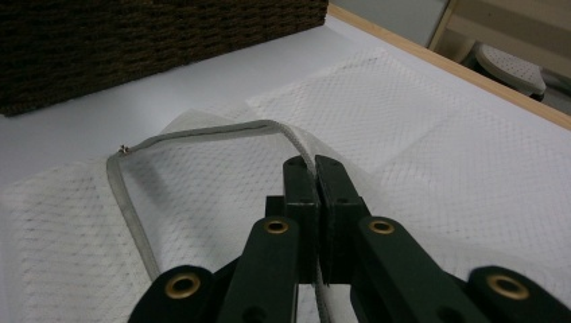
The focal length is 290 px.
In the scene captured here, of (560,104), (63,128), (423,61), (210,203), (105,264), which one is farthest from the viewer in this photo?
(560,104)

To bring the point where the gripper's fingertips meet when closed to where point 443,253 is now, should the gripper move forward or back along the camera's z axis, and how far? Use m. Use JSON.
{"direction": "forward", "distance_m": 0.068}

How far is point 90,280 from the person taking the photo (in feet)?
0.50

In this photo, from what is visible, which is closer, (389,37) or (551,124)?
(551,124)

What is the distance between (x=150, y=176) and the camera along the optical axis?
205 millimetres

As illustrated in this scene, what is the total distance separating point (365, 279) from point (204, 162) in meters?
0.17

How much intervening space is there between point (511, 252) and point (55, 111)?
355mm

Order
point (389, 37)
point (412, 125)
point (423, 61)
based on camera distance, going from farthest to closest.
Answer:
point (389, 37) → point (423, 61) → point (412, 125)

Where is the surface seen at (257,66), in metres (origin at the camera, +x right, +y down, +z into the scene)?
(-0.029, -0.103, 0.317)

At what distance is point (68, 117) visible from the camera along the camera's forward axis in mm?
238

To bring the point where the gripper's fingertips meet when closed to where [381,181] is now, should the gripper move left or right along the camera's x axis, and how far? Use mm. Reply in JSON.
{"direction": "right", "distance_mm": 63}

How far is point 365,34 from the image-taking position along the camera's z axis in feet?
1.31

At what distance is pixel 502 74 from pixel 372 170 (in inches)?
64.61

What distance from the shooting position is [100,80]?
25.8 cm

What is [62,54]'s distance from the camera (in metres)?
0.23

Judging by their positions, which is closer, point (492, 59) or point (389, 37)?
point (389, 37)

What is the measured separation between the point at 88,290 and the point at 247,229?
8.8cm

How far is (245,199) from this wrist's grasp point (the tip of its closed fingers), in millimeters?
97

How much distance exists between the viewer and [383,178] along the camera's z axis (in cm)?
22.0

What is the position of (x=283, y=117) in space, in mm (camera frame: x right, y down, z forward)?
(-1, -38, 260)

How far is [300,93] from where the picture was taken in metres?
0.29

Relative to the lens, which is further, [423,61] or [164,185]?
[423,61]

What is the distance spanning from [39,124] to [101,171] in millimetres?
82

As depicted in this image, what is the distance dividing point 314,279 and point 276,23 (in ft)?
1.11

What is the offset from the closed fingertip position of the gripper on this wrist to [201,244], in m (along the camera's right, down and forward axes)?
(-0.059, 0.043, 0.061)

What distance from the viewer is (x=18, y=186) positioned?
189mm

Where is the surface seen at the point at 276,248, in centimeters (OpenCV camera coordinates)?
(-0.2, 1.9, 6.2)
